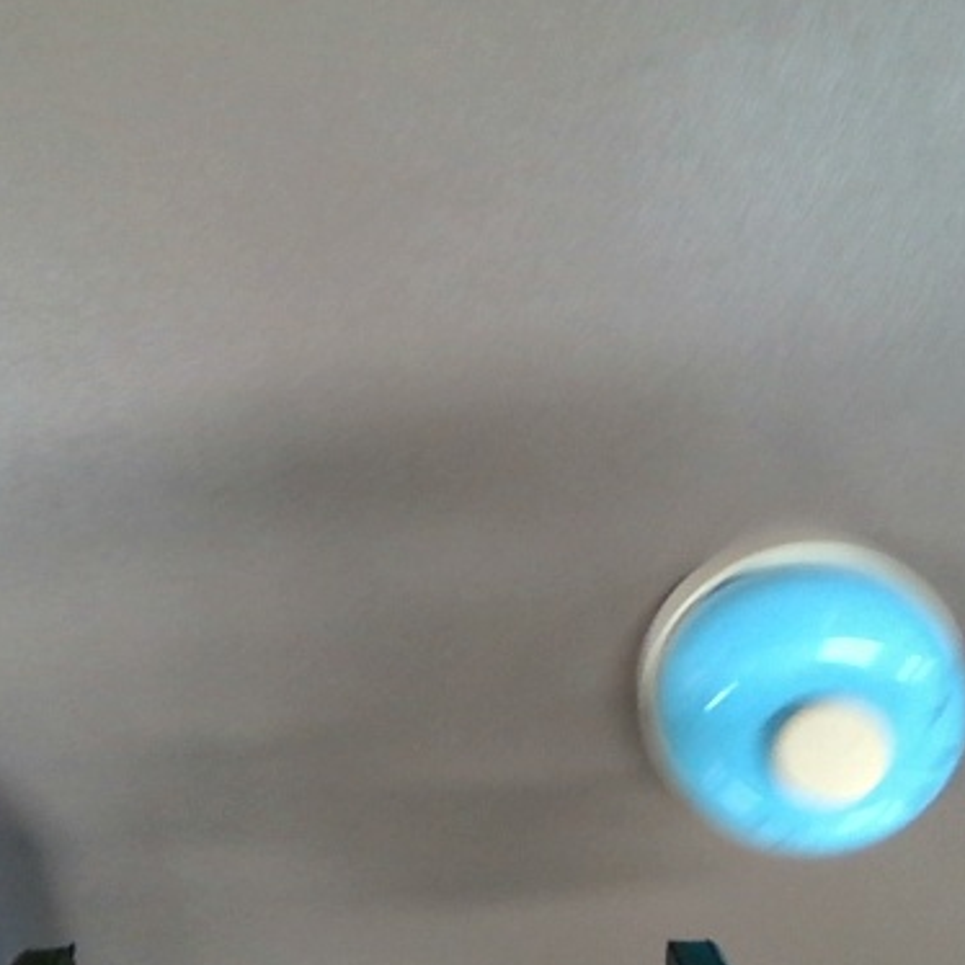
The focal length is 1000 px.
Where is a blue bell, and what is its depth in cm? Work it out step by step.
Location: (806, 697)
Edges: (715, 574), (904, 826)
Apparent size = sqrt((904 - 715)^2 + (826 - 574)^2) = 315 px
Physical size ≈ 6.0 cm
Distance = focal length * physical size / apparent size = 1000 * 6.0 / 315 = 19.0 cm
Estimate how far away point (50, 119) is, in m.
0.217
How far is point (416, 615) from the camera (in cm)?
23.2
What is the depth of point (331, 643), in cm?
23.8
